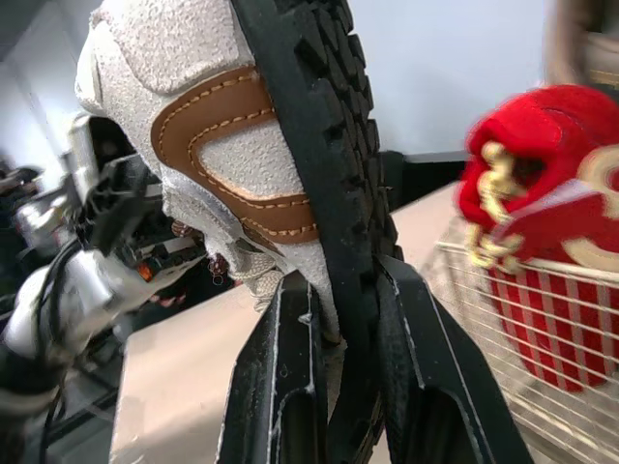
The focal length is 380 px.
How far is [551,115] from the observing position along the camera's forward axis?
0.513 ft

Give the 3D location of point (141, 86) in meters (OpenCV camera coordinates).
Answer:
(-0.034, -0.030, 0.075)

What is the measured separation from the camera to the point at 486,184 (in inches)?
7.02

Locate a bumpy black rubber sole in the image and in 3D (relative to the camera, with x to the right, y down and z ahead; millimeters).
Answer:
[323, 146], at (3, -16, 70)

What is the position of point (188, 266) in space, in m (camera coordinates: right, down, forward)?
(-0.073, 0.019, 0.230)

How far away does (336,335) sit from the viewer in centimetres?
8.8

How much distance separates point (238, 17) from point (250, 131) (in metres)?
0.020

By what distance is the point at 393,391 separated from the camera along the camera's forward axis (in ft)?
0.223

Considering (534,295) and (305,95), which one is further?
(534,295)

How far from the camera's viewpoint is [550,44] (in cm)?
20.6

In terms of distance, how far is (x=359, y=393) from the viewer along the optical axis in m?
0.091

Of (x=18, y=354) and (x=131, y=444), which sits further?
(x=131, y=444)

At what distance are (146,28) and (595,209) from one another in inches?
6.59

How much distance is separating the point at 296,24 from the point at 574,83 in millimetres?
200

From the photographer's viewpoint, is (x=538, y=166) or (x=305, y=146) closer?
(x=305, y=146)

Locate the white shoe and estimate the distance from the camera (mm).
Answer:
(183, 106), 74 mm

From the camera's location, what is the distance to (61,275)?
0.258 metres

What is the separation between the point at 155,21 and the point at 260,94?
24 millimetres

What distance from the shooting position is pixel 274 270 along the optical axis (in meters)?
0.106
